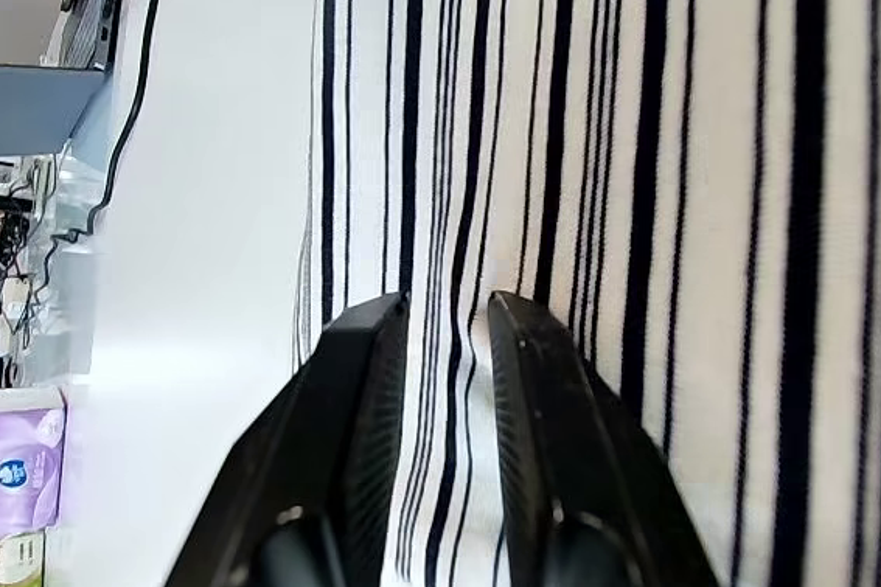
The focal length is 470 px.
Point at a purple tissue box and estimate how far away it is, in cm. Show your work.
Location: (16, 446)
Endpoints: (15, 390), (15, 531)
Apparent size = 531 - 390 = 141 px
Actual size: about 13.3 cm
Distance from the camera = focal length * actual size / apparent size = 470 * 13.3 / 141 = 44.3 cm
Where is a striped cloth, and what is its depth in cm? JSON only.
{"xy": [651, 111], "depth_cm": 8.2}
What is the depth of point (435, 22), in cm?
12.3
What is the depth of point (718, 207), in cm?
7.4
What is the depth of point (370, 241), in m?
0.136
